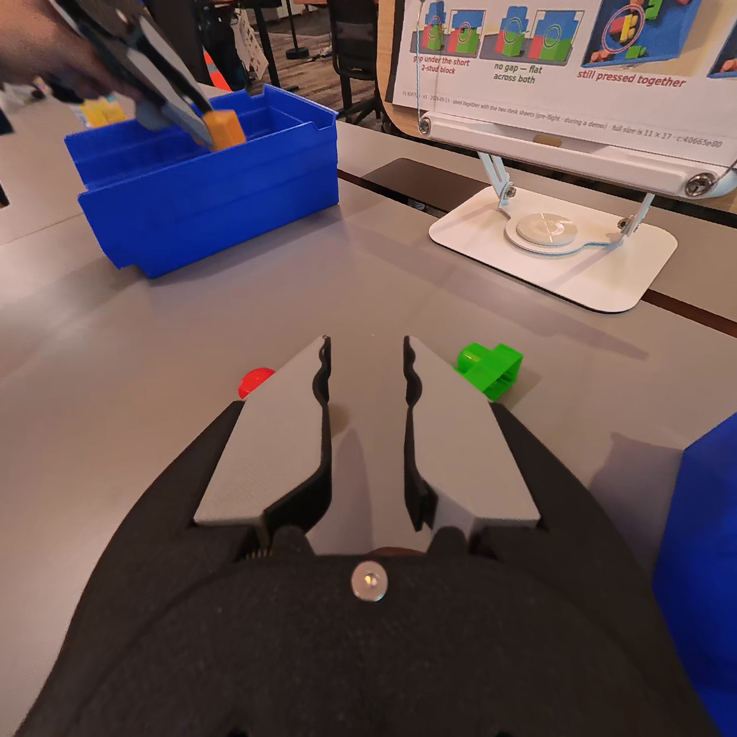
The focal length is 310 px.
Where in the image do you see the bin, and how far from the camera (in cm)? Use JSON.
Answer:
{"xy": [207, 207], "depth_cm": 34.0}

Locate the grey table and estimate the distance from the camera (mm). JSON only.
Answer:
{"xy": [239, 319], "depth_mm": 315}

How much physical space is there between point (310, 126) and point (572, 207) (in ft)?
1.07

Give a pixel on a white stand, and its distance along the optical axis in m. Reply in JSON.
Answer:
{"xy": [558, 255], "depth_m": 0.328}

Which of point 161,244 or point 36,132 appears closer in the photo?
point 161,244

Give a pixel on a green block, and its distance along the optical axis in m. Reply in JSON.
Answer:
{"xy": [492, 369], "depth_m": 0.216}

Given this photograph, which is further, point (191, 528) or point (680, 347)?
point (680, 347)

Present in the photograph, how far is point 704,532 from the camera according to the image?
0.14 m

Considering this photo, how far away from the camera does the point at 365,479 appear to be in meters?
0.21

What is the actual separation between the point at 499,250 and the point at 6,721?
48.3cm

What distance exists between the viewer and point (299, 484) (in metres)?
0.07

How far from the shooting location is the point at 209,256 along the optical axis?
383 millimetres

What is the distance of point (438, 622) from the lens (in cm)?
4.5

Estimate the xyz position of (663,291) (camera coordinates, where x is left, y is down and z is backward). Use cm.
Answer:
(-27.8, -7.2, -29.1)

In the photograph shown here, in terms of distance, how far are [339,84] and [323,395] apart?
4842mm

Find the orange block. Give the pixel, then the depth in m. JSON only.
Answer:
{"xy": [225, 127], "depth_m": 0.363}

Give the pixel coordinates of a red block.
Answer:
(255, 380)

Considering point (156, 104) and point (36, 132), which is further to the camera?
point (36, 132)

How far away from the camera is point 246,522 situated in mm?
62

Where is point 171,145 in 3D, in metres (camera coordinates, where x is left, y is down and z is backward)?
(0.280, -0.317, -0.440)

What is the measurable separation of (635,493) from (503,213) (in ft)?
1.09

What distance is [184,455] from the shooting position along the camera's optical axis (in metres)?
0.07

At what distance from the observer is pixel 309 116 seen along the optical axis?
40.6 cm
